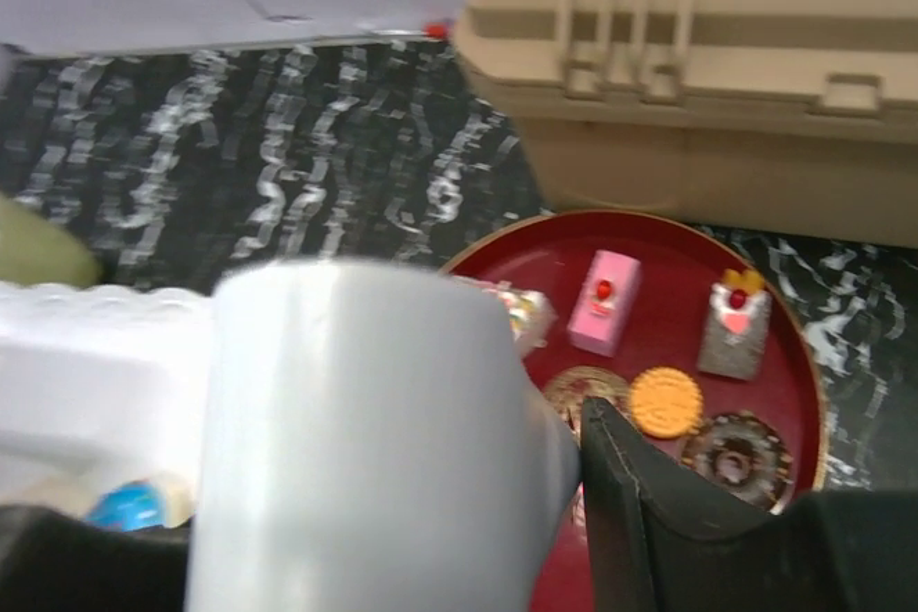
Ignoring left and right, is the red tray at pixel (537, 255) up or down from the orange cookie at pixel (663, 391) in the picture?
up
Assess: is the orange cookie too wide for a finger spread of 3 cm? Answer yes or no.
yes
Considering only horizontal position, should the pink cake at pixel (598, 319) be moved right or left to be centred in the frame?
left
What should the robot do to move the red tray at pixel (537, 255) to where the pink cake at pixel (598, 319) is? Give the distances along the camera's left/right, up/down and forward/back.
right: 4.1 cm, down: 5.2 cm, back: 6.1 cm
